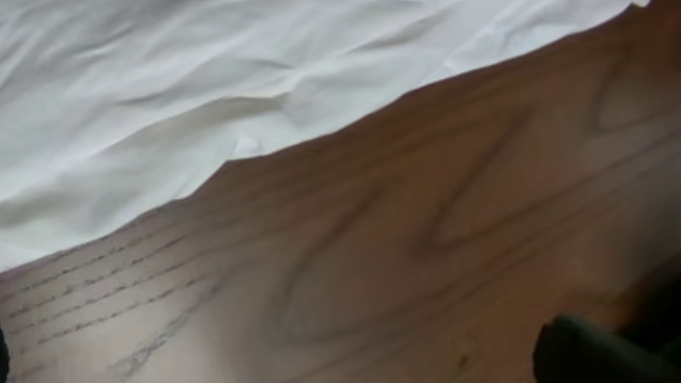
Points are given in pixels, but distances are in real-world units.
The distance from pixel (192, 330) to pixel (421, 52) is 171 mm.
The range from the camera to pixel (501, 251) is 353 mm.
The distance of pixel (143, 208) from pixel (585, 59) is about 280 mm.
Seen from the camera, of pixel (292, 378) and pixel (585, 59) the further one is pixel (585, 59).
